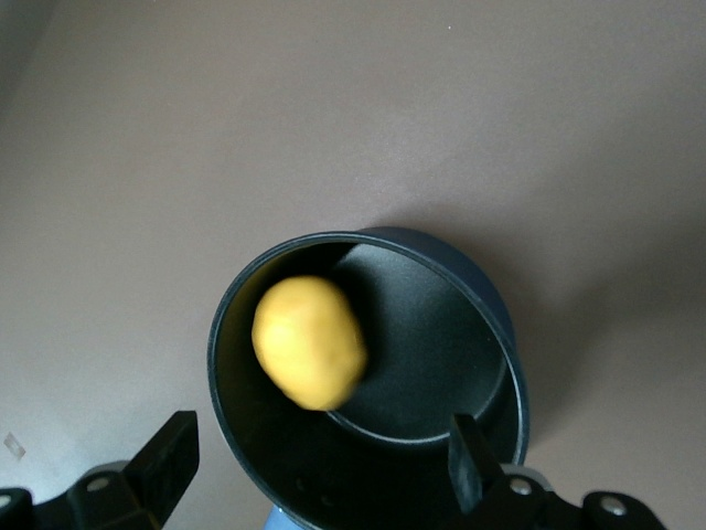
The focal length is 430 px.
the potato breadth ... 6 cm
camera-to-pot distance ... 27 cm
